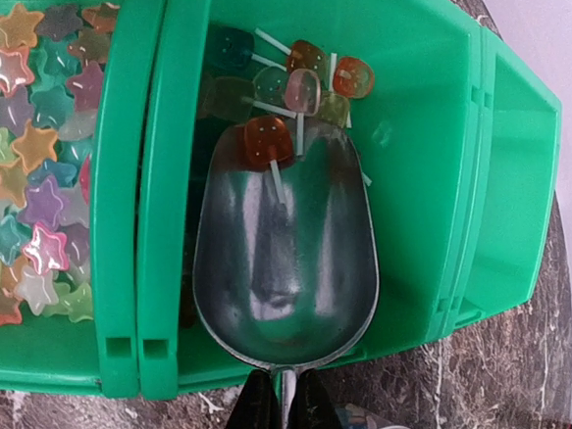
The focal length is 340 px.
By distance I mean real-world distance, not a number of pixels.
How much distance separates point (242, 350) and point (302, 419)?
30 millimetres

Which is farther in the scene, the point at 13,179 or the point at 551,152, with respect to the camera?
the point at 551,152

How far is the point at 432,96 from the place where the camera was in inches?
5.25

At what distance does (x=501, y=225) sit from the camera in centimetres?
21.0

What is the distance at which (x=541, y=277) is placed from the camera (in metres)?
0.353

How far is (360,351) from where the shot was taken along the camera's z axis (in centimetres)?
14.5

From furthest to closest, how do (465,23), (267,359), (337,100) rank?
(337,100) → (465,23) → (267,359)

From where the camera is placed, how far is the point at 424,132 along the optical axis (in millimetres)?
139

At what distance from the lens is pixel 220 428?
0.170 metres

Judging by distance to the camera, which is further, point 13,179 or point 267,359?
point 13,179

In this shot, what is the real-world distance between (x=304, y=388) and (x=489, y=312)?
20.2 cm

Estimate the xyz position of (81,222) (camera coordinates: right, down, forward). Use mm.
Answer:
(-85, 4, 122)

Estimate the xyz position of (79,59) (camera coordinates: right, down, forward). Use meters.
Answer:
(-0.087, -0.066, 0.114)

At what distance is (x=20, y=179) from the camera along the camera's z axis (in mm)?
112

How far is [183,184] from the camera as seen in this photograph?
0.077 m

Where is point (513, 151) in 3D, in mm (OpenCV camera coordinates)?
(162, -45, 199)

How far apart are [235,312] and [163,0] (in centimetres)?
8.9

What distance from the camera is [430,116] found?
136 mm

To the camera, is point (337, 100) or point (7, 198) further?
point (337, 100)

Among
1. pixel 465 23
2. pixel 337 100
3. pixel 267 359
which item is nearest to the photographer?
pixel 267 359

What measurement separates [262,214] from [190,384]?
7.6 centimetres

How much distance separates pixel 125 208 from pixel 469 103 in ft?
0.423

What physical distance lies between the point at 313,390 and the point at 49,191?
12.7cm
